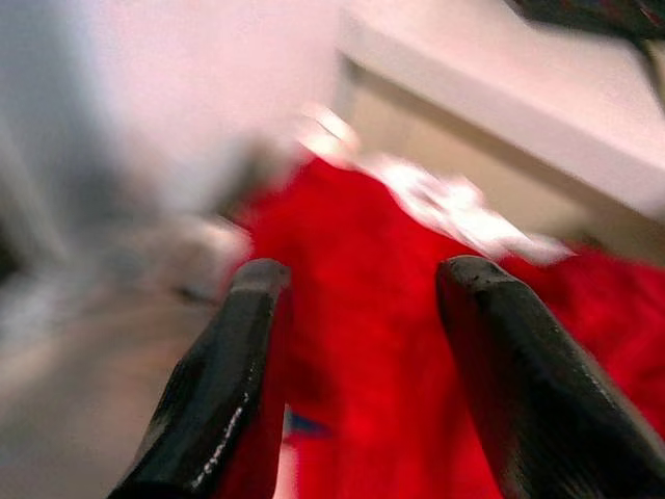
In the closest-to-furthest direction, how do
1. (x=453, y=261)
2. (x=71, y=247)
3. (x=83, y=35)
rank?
(x=453, y=261)
(x=83, y=35)
(x=71, y=247)

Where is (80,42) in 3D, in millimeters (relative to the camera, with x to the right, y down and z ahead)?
(-103, -82, 170)

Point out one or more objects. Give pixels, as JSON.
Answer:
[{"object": "red garment", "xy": [394, 343]}]

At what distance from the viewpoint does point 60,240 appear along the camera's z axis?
22.7cm

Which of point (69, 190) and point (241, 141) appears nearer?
point (69, 190)

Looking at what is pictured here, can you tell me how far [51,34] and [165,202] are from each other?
4.81 inches

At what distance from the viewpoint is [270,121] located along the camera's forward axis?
313mm

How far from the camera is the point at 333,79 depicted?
35.4 cm

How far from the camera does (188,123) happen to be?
0.25m

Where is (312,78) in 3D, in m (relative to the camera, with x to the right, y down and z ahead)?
(-0.016, -0.130, 0.329)

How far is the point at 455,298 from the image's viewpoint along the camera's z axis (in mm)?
88

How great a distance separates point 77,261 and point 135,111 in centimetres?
9.5

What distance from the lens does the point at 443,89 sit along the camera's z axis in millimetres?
375

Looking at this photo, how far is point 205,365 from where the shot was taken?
6.2 cm

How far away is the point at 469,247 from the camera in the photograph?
29.2cm

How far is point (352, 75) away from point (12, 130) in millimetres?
260

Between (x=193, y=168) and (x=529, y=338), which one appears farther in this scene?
(x=193, y=168)
